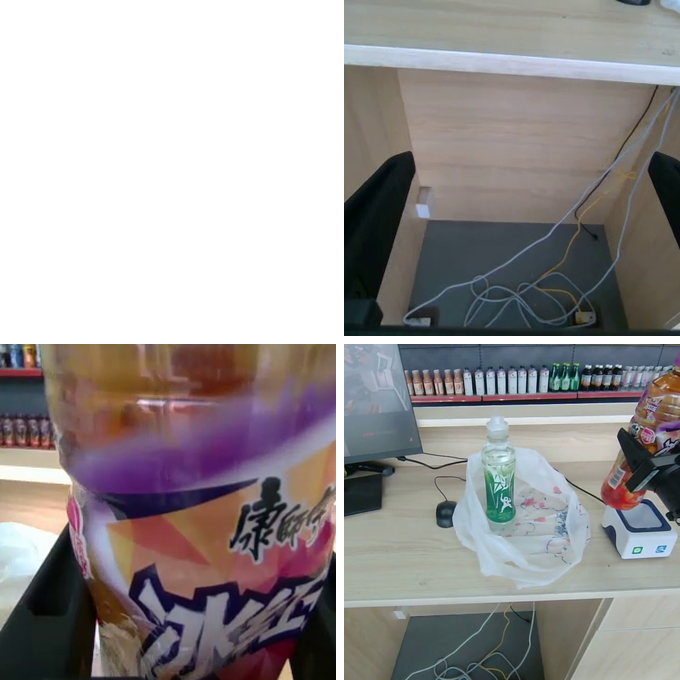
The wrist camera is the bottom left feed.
The depth of the spot at x=244, y=585 is 3 inches.
The distance separating the spot at x=140, y=621 and the tea bottle near x=216, y=518 is roughly 1 inch.
In the real scene, the spot at x=276, y=524 and the spot at x=131, y=522 are separated by 1 inch, point to point.
From the look of it, the spot at x=140, y=621 is 3 inches from the camera.
The depth at the spot at x=161, y=679 is 3 inches.
The spot at x=137, y=655 lies at roughly 3 inches from the camera.
